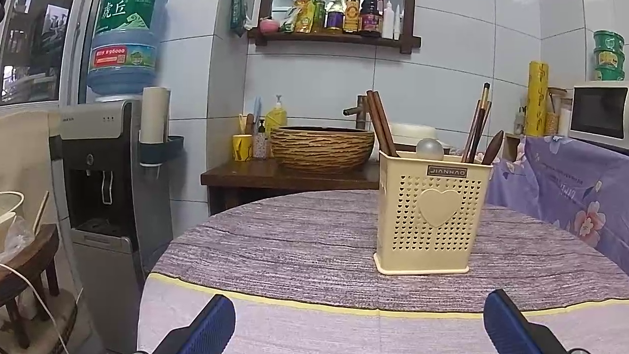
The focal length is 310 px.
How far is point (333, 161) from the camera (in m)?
1.00
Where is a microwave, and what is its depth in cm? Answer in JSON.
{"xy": [614, 114], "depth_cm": 77.7}
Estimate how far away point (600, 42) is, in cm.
83.4
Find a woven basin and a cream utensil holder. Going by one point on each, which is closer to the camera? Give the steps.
Woven basin: pixel (307, 149), depth ≈ 97.2 cm
Cream utensil holder: pixel (430, 203), depth ≈ 37.6 cm
Compare the depths: 37.6 < 97.2
Answer: cream utensil holder
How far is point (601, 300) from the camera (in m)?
0.32
